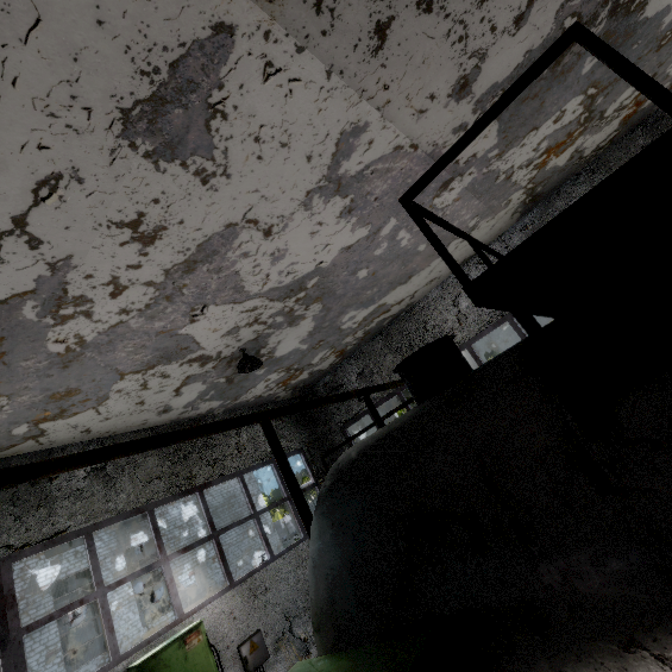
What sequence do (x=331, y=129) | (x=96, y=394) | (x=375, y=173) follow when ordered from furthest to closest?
(x=96, y=394)
(x=375, y=173)
(x=331, y=129)

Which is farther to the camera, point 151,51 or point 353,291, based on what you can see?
point 353,291

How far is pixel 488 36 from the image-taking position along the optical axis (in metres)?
4.42

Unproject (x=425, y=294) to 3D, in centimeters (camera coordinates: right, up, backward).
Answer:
(264, 124, -1133)

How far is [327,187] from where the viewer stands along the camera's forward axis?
530 centimetres

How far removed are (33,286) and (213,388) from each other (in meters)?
5.67

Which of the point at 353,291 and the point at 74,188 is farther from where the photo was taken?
the point at 353,291

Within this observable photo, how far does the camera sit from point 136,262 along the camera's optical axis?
4.77 metres

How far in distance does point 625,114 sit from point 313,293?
7.27 metres

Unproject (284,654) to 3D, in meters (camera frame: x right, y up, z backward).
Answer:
(-1.19, -7.34, -8.96)

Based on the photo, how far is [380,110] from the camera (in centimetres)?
458

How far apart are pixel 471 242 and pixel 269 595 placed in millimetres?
9830

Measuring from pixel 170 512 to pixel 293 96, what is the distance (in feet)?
115

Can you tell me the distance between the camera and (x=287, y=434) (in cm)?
1291

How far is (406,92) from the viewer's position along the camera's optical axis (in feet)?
14.9

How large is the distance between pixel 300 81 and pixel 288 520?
6510 centimetres

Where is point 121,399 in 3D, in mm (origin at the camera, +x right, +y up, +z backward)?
(-4405, -1289, -7754)

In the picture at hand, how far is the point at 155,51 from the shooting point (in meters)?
2.96

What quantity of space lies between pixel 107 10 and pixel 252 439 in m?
10.8

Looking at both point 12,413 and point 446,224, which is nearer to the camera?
point 446,224

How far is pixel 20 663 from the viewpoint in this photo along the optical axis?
6.20 m

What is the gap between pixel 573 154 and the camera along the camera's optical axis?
26.7 ft

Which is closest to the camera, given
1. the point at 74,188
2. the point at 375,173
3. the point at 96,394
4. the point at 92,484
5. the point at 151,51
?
the point at 151,51
